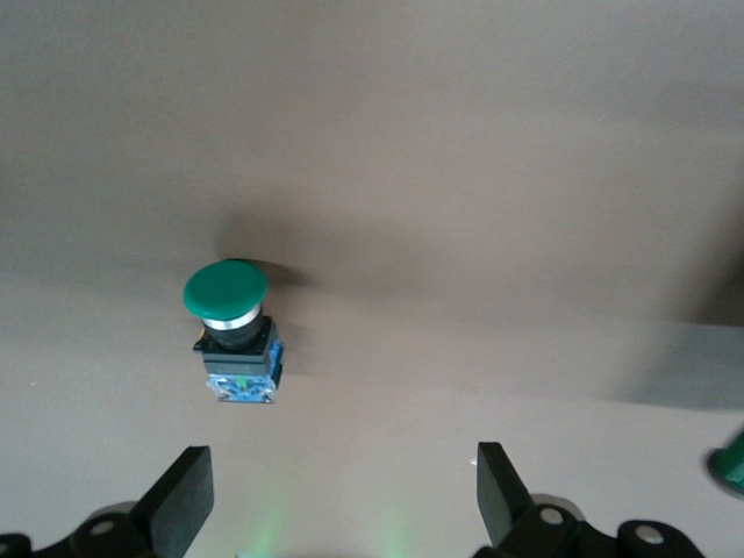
Counting only the direction the gripper points, the green button near [223, 291] is ahead of the jaw tips by 0.050 m.
Centering the claw on the green button near [223, 291] means moving it 0.061 m left and 0.055 m up.
